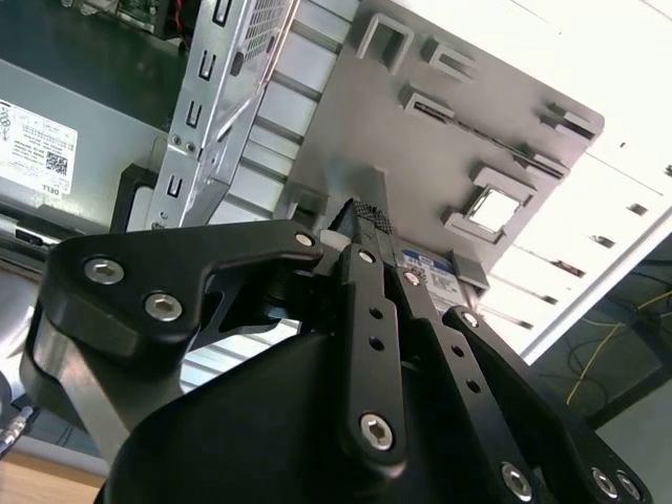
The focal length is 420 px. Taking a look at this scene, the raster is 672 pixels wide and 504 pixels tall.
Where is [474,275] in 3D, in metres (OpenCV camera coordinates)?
(0.128, 0.024, 0.382)

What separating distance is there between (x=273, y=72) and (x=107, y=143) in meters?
0.168

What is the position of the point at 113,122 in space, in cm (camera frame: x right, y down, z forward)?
(-10.5, -6.1, 19.7)

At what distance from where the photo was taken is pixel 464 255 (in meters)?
0.403

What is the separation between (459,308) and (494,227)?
27.0 centimetres

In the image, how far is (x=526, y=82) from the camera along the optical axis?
12.62 inches

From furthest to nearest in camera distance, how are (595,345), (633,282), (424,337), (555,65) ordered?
(595,345), (633,282), (555,65), (424,337)

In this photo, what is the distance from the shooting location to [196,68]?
16.9cm

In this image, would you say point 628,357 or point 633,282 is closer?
point 633,282

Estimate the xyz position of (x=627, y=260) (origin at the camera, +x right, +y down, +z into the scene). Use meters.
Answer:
(0.291, 0.012, 0.408)

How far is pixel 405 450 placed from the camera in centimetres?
6.5

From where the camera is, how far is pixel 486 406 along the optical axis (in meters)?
0.082

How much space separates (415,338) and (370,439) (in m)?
0.046

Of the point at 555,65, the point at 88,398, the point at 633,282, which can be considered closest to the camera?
the point at 88,398

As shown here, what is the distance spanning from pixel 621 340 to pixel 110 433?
187.1cm

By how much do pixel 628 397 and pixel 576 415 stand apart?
204.3 cm

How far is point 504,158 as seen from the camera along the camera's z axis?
1.151 feet

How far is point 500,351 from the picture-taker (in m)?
0.112

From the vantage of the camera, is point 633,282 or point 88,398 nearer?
point 88,398

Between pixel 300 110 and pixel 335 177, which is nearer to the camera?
pixel 300 110

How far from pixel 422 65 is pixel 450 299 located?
0.186 metres

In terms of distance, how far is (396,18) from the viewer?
0.302 meters

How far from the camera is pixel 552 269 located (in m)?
0.418
